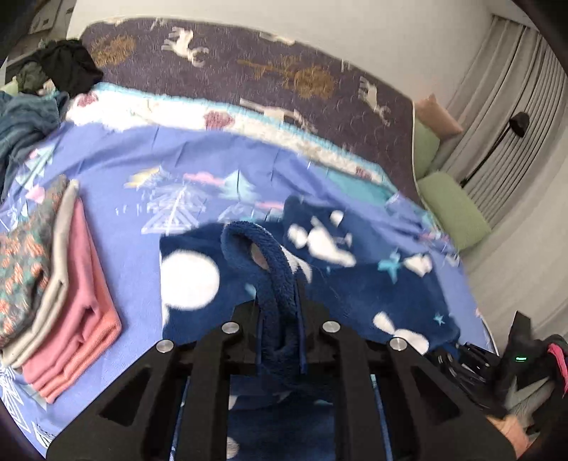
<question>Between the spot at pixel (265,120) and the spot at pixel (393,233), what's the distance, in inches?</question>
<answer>approx 20.4 inches</answer>
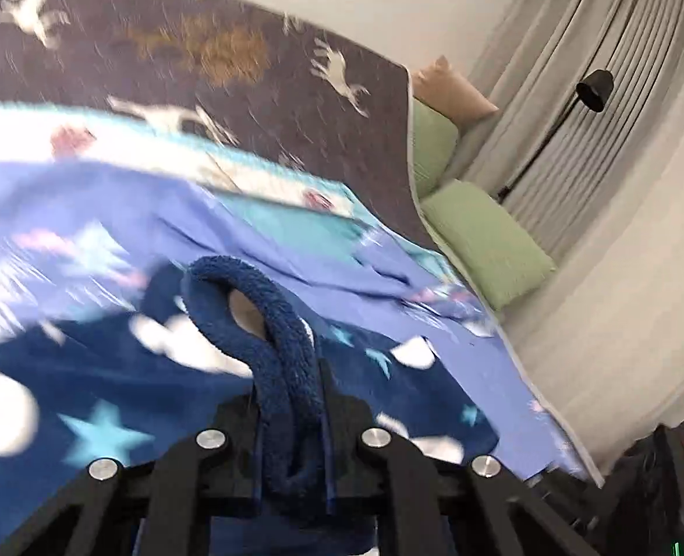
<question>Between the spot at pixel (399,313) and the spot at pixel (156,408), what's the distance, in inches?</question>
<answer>approx 14.7 inches</answer>
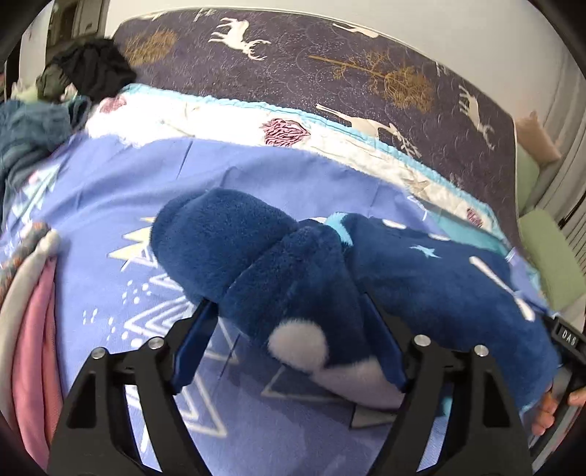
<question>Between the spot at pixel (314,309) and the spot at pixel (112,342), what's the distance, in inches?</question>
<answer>approx 5.4 inches</answer>
